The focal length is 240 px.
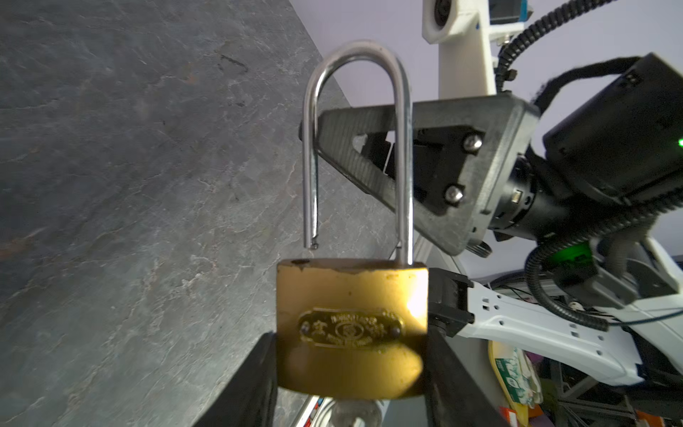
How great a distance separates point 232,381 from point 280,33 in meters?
0.549

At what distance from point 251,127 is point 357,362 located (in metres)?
0.357

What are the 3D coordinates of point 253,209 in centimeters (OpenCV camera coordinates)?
(-12.6, -0.2, 32.7)

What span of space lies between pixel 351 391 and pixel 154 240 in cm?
26.1

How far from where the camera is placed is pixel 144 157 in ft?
0.859

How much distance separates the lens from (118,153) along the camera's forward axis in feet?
0.815

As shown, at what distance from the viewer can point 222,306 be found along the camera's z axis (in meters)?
0.270

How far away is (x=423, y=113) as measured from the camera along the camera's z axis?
0.098 metres

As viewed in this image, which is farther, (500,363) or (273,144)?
(500,363)

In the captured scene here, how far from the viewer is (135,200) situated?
24.6 centimetres

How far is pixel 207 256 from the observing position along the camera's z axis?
0.274 metres

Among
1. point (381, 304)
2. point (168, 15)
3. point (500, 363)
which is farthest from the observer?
point (500, 363)

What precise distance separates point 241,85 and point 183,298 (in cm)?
29.2

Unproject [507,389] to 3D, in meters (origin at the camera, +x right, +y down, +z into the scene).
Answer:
(0.398, 0.414, 0.592)

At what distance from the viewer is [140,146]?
262 mm

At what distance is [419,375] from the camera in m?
0.083

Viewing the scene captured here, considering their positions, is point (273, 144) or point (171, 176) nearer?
point (171, 176)
